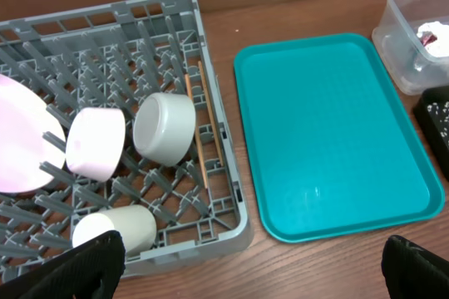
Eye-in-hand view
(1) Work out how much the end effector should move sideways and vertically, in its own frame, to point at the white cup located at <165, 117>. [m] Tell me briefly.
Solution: It's 0.13 metres to the left and 0.05 metres down.
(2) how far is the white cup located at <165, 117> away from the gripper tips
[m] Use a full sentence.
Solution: From the fingertips, the distance to the white cup located at <165, 117> comes to 0.32 metres.
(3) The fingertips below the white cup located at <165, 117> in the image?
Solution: Yes.
